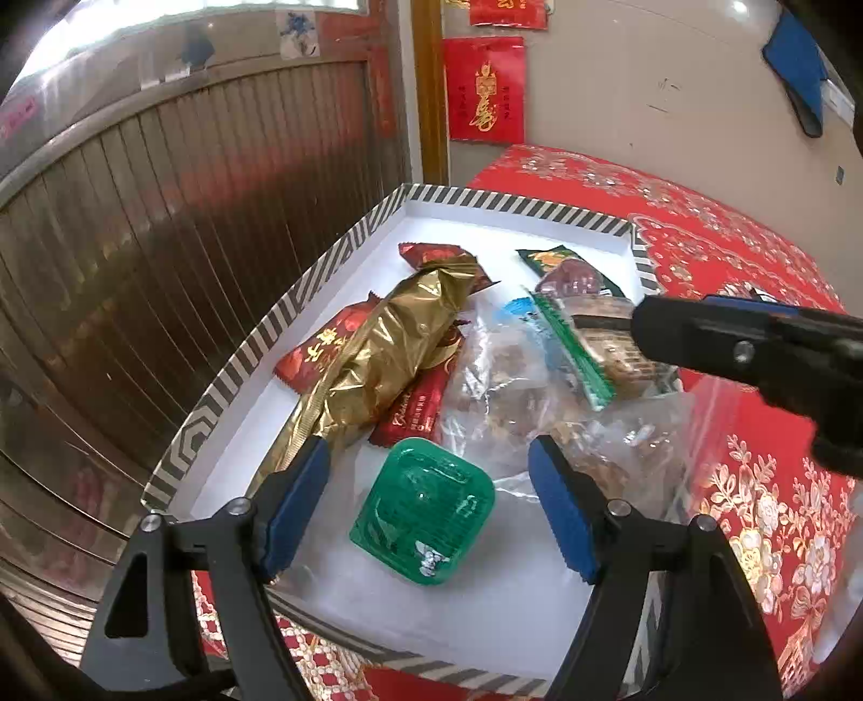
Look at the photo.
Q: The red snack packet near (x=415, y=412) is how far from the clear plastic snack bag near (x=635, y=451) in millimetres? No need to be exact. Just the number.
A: 101
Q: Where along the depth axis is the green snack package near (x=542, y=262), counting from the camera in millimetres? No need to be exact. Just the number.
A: 236
